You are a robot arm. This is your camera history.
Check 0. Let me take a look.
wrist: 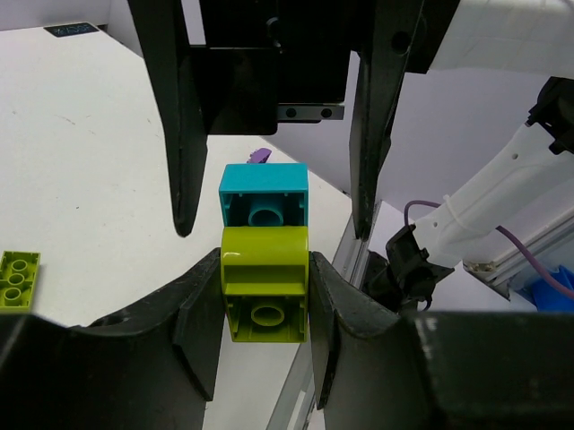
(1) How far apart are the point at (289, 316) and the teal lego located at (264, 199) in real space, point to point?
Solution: ~4.8 cm
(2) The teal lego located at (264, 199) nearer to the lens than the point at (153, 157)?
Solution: yes
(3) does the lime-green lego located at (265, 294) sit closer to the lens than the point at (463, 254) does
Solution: yes
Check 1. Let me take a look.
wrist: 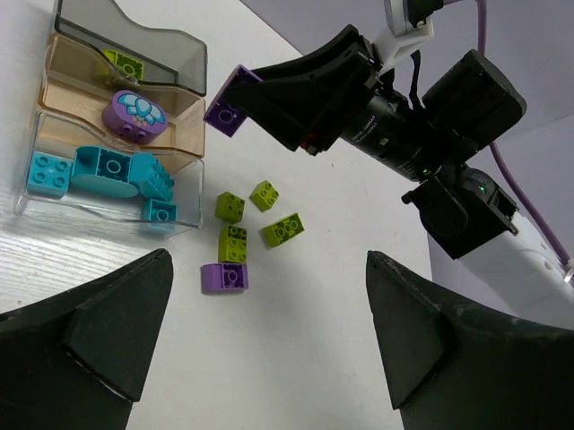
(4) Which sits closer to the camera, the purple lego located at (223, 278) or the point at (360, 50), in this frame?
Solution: the point at (360, 50)
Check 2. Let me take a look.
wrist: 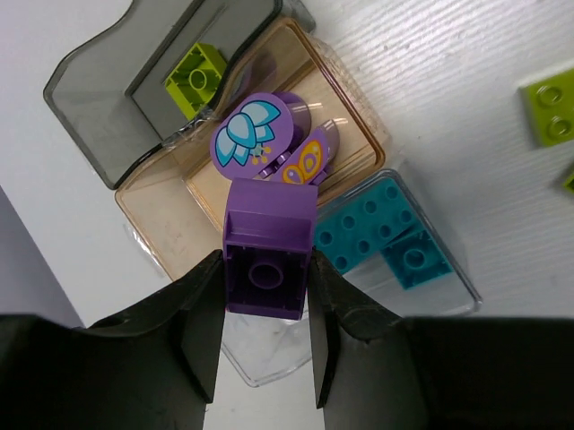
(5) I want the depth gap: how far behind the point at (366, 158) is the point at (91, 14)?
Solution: ~5.4 cm
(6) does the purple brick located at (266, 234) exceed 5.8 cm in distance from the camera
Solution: yes
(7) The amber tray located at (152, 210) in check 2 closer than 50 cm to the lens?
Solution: yes
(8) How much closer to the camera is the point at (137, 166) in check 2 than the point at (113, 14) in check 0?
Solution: 57.6 cm
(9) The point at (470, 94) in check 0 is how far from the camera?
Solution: ~62.5 cm
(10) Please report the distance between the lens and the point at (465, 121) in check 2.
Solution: ~19.7 cm
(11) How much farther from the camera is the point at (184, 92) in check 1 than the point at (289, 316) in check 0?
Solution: 26.2 cm
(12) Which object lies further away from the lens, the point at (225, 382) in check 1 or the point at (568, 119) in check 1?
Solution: the point at (568, 119) in check 1
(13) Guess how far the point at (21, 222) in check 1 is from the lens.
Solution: ~31.7 cm
